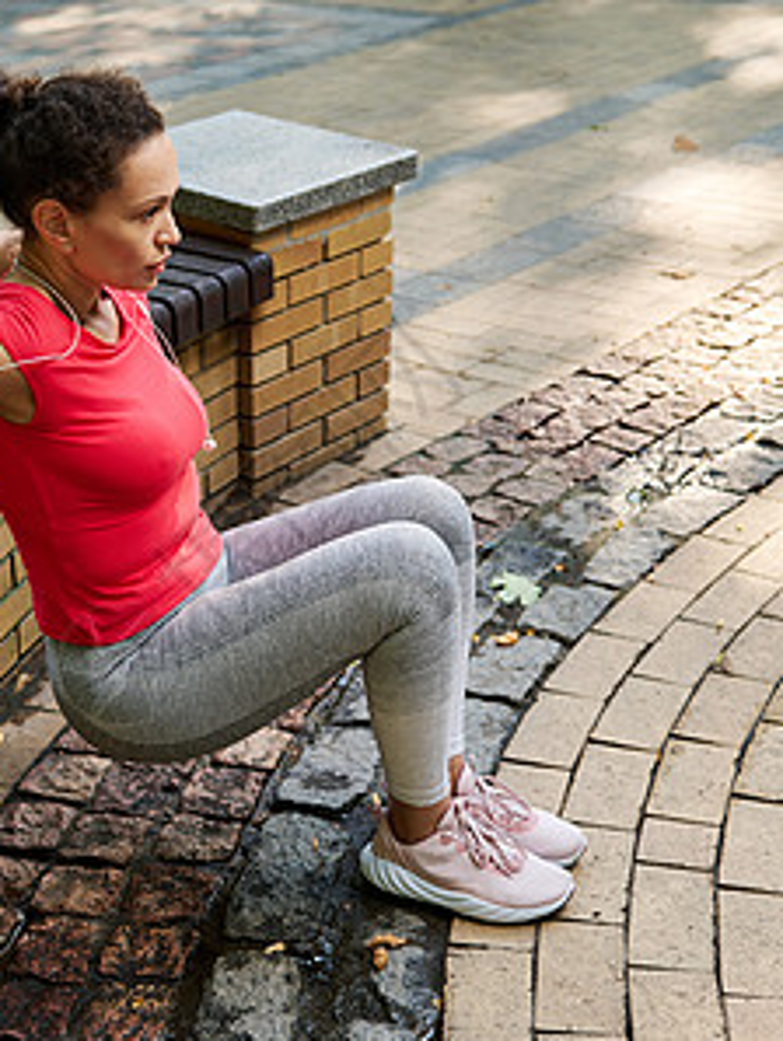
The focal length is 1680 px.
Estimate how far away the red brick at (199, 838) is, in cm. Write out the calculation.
Endpoints: (159, 836), (241, 841)
True size ≈ 16.0 cm
Size in the image = √((241 − 159)² + (841 − 836)²) = 82 px
Depth = focal length × true size ÷ size in the image = 1680 × 16.0 ÷ 82 = 327.8 cm
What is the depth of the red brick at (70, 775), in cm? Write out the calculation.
Endpoints: (18, 788), (111, 763)
True size ≈ 19.9 cm
Size in the image = √((111 − 18)² + (788 − 763)²) = 96 px
Depth = focal length × true size ÷ size in the image = 1680 × 19.9 ÷ 96 = 348.2 cm
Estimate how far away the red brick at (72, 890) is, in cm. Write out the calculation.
Endpoints: (37, 887), (120, 893)
True size ≈ 15.7 cm
Size in the image = √((120 − 37)² + (893 − 887)²) = 83 px
Depth = focal length × true size ÷ size in the image = 1680 × 15.7 ÷ 83 = 317.8 cm
